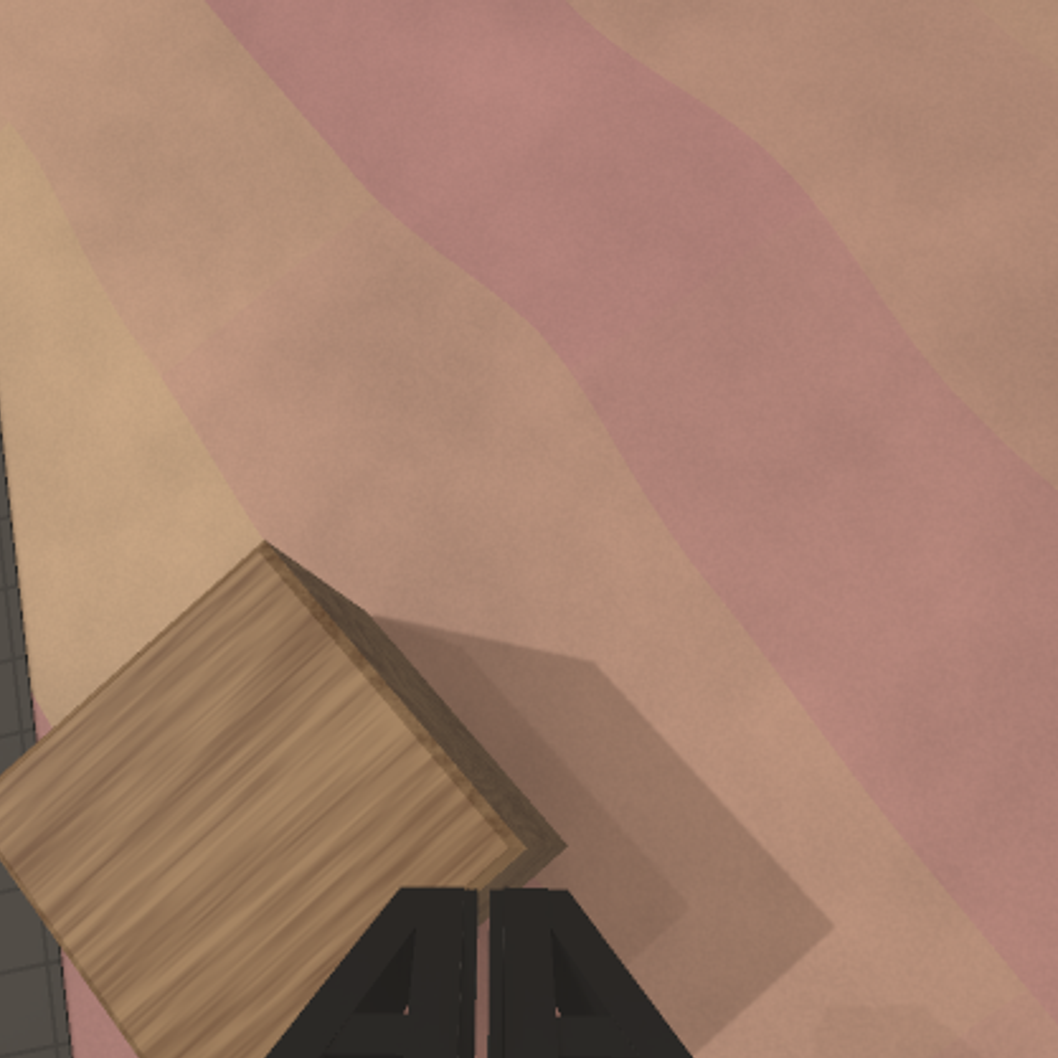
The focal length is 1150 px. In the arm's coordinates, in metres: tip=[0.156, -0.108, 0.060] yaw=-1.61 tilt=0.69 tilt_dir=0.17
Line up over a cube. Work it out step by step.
Cube: at (247, 820)
Going straight down, the gripper lands at: (590, 876)
Error right in the picture ≈ -0.038 m
Error up in the picture ≈ 0.008 m
Picture right, in the arm's axes = (cos(yaw), sin(yaw)) = (cos(-1.61), sin(-1.61)) = (-0.039, -0.999)
Picture up, in the arm's axes = (-sin(yaw), cos(yaw)) = (0.999, -0.039)
Move = error right × picture right + error up × picture up = -0.038 × (-0.039, -0.999) + 0.008 × (0.999, -0.039) = (0.009, 0.038) m
Target = tip + move = (0.156, -0.108) + (0.009, 0.038) = (0.165, -0.070) m
Distance to move = √(0.009² + 0.038²) = 0.039 m
Lined up before the move (within 0.02 m)? 0.039 ≥ 0.02, so no
